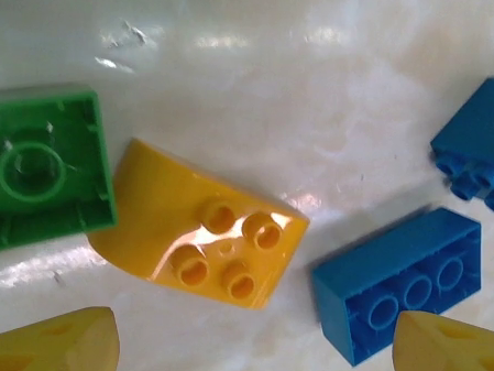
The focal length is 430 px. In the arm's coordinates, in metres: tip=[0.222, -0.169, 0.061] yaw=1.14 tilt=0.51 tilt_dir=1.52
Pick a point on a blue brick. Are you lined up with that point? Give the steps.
Blue brick: at (419, 265)
Going straight down, the gripper lands at: (209, 275)
Offset right in the picture ≈ 0.083 m
Offset up in the picture ≈ -0.017 m (as if seen from straight overhead; perspective puts the point's pixel above the landing spot)
Picture right, in the arm's axes = (cos(yaw), sin(yaw)) = (cos(1.14), sin(1.14)) = (0.418, 0.909)
Picture up, in the arm's axes = (-sin(yaw), cos(yaw)) = (-0.909, 0.418)
Move = offset right × picture right + offset up × picture up = 0.083 × (0.418, 0.909) + (-0.017) × (-0.909, 0.418) = (0.050, 0.068) m
New position = tip + move = (0.222, -0.169) + (0.050, 0.068) = (0.272, -0.101) m
Length of the move = √(0.050² + 0.068²) = 0.084 m
Lined up (within 0.02 m)? 0.084 ≥ 0.02, so no
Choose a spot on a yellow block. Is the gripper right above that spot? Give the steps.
Yellow block: at (195, 235)
Going straight down, the gripper lands at: (209, 275)
Offset right in the picture ≈ -0.003 m
Offset up in the picture ≈ 0.012 m
Picture right, in the arm's axes = (cos(yaw), sin(yaw)) = (cos(1.14), sin(1.14)) = (0.418, 0.909)
Picture up, in the arm's axes = (-sin(yaw), cos(yaw)) = (-0.909, 0.418)
Move = offset right × picture right + offset up × picture up = -0.003 × (0.418, 0.909) + 0.012 × (-0.909, 0.418) = (-0.012, 0.002) m
New position = tip + move = (0.222, -0.169) + (-0.012, 0.002) = (0.210, -0.167) m
Length of the move = √((-0.012)² + 0.002²) = 0.012 m
Lined up (within 0.02 m)? 0.012 < 0.02, so yes
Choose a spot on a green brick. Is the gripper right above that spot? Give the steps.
Green brick: at (9, 172)
Going straight down, the gripper lands at: (209, 275)
Offset right in the picture ≈ -0.044 m
Offset up in the picture ≈ 0.034 m
Picture right, in the arm's axes = (cos(yaw), sin(yaw)) = (cos(1.14), sin(1.14)) = (0.418, 0.909)
Picture up, in the arm's axes = (-sin(yaw), cos(yaw)) = (-0.909, 0.418)
Move = offset right × picture right + offset up × picture up = -0.044 × (0.418, 0.909) + 0.034 × (-0.909, 0.418) = (-0.049, -0.026) m
New position = tip + move = (0.222, -0.169) + (-0.049, -0.026) = (0.173, -0.195) m
Length of the move = √((-0.049)² + (-0.026)²) = 0.055 m
Lined up (within 0.02 m)? 0.055 ≥ 0.02, so no
